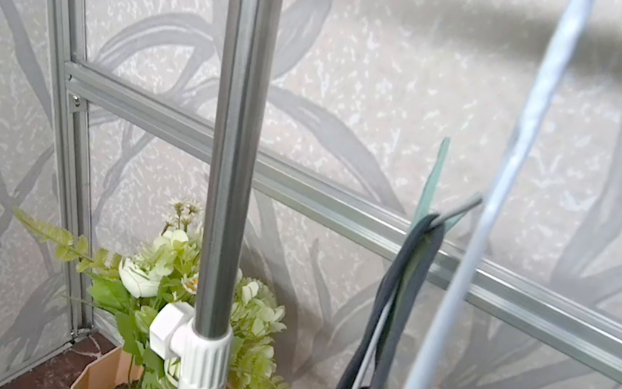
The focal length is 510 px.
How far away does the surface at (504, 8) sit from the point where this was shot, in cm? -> 41.7
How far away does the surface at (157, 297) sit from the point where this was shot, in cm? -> 44.7
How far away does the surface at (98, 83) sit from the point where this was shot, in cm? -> 60.8
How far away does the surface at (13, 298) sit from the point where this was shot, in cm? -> 70.3
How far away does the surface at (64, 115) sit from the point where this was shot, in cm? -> 66.0
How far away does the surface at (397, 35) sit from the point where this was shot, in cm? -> 46.0
